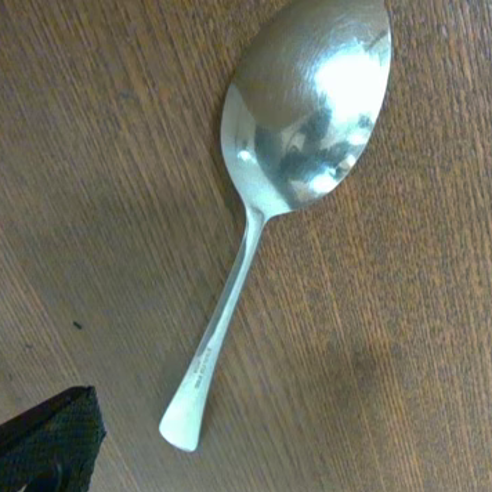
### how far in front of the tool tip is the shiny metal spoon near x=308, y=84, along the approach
Looks like 61 mm.

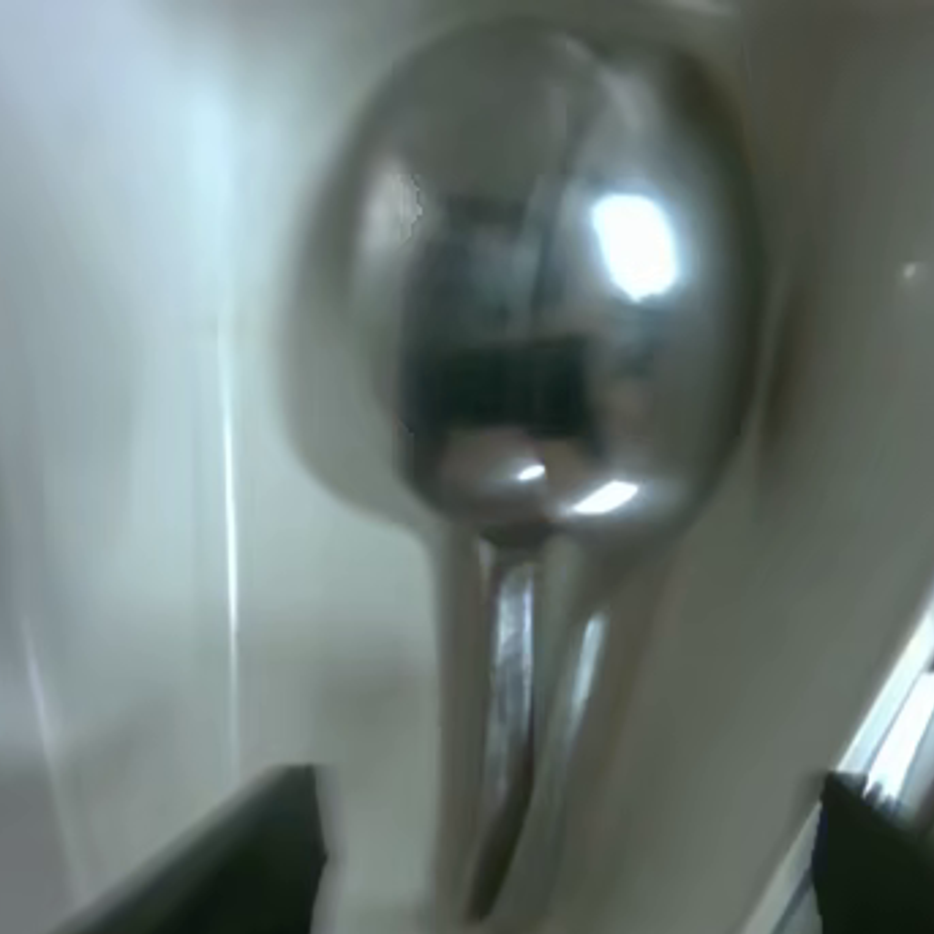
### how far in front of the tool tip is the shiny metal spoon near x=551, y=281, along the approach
Looks like 40 mm.

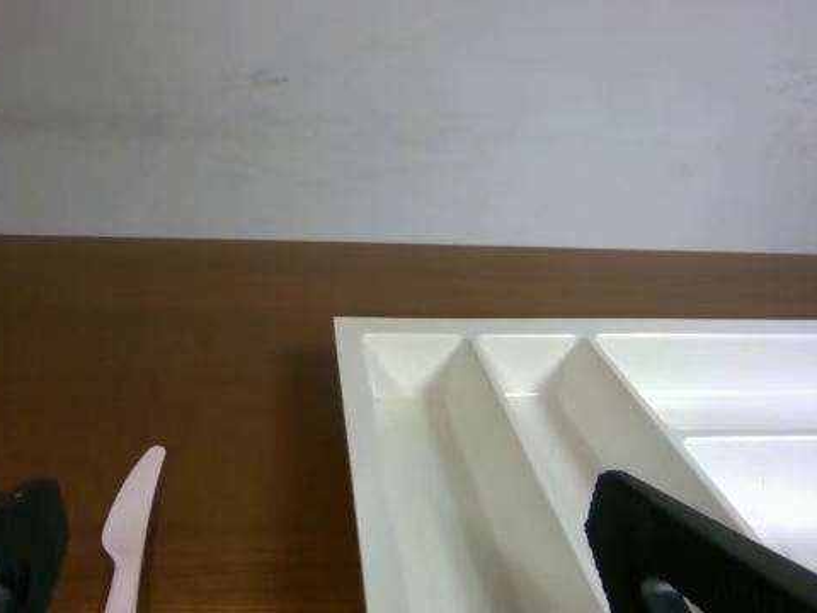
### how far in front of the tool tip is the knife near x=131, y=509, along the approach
Looks like 143 mm.

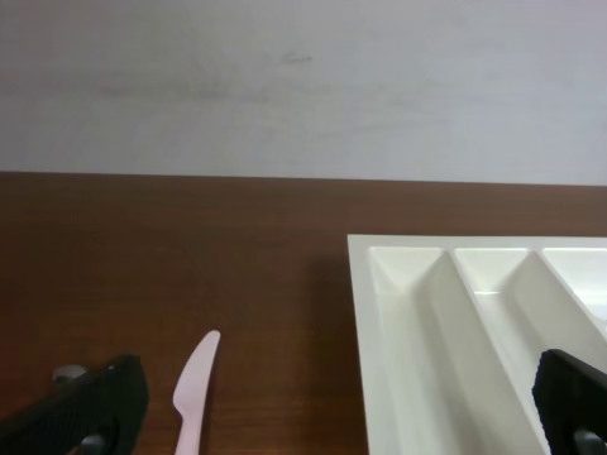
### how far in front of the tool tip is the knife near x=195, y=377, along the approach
Looks like 143 mm.

